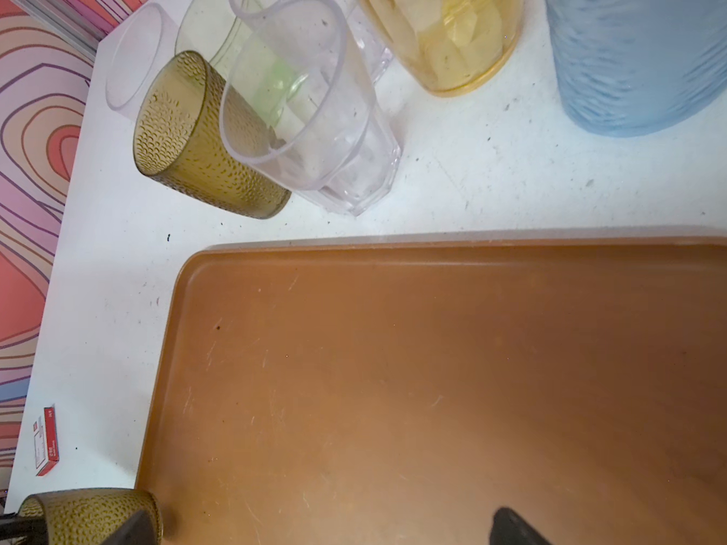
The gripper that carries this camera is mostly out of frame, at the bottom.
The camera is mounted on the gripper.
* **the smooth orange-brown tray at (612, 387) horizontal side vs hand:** Right
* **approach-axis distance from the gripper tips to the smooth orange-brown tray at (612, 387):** 6.5 cm
